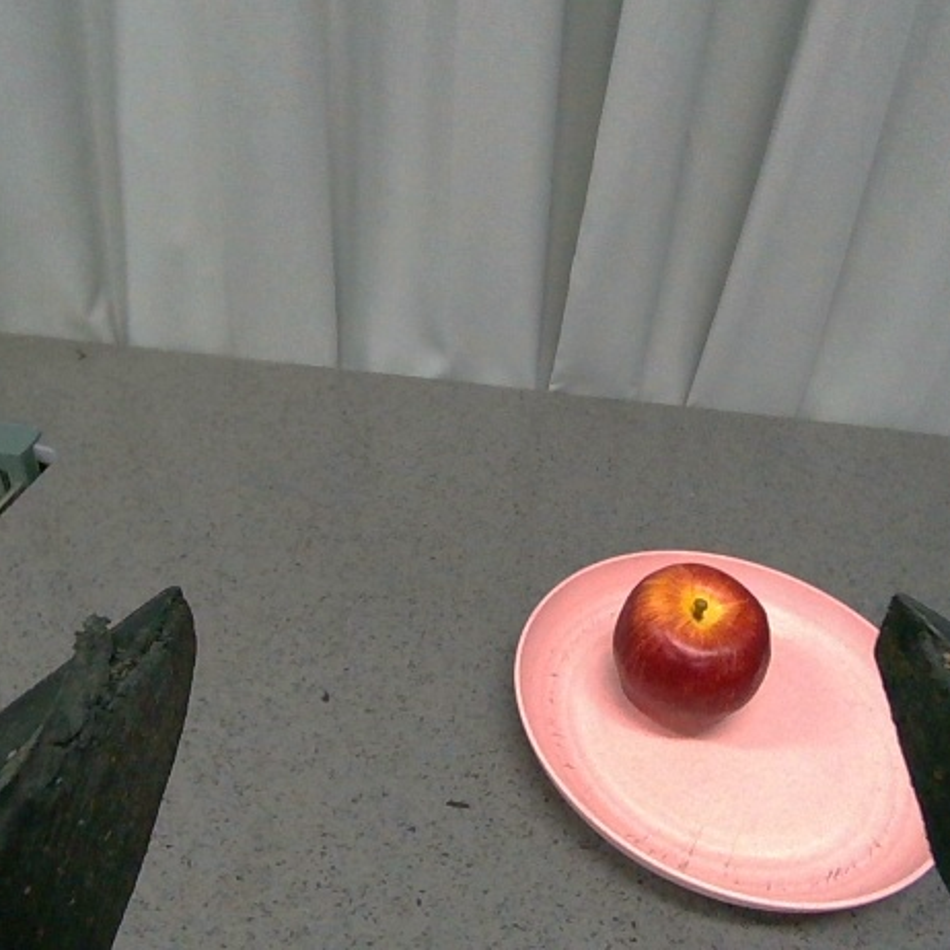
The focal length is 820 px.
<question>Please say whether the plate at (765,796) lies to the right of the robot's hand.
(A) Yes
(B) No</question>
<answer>A</answer>
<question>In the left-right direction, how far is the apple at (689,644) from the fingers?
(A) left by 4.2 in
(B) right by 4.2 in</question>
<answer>B</answer>
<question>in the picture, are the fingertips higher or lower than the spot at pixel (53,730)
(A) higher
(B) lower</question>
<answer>A</answer>
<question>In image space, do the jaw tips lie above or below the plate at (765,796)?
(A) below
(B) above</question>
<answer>B</answer>
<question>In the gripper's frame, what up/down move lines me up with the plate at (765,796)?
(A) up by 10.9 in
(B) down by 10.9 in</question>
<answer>B</answer>
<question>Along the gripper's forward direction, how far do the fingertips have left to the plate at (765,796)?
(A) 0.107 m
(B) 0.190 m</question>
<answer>B</answer>
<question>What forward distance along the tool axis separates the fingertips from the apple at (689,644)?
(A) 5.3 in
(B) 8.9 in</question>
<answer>B</answer>
